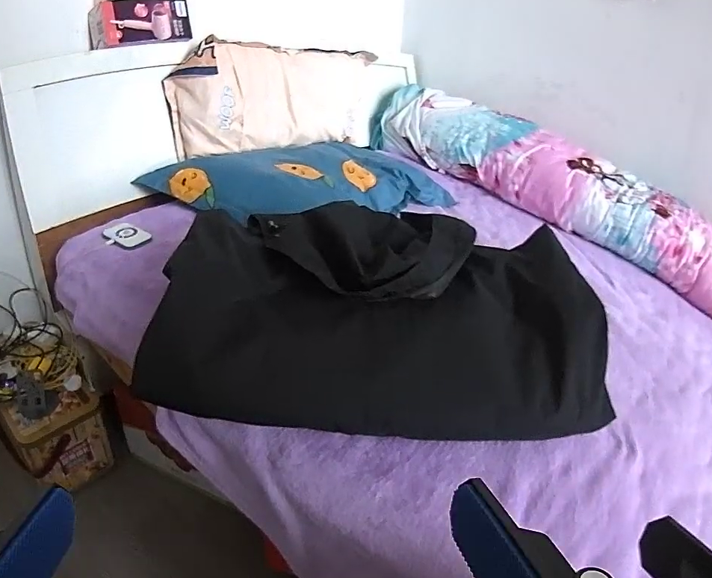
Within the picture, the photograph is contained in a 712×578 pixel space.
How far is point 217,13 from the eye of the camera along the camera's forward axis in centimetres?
104.6

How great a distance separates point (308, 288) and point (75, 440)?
0.599 m

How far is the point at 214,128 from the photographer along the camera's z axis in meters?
0.994

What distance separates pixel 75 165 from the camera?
0.824 m

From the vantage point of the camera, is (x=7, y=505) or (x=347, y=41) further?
(x=347, y=41)

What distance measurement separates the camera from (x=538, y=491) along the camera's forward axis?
1.582 ft

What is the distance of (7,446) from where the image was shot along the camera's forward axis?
0.787m

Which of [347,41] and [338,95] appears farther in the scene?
[347,41]

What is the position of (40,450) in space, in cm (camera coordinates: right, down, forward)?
(-59.6, 29.6, 69.8)

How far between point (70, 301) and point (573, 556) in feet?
2.843

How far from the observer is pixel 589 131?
142.1 centimetres

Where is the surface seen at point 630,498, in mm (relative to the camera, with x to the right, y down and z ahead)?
(375, 243, 484)

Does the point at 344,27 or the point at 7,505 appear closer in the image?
the point at 7,505

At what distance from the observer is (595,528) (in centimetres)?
44.2

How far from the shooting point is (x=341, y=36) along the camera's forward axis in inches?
57.36

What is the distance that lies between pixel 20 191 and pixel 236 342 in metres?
0.673

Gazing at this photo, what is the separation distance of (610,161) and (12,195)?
1.754 meters
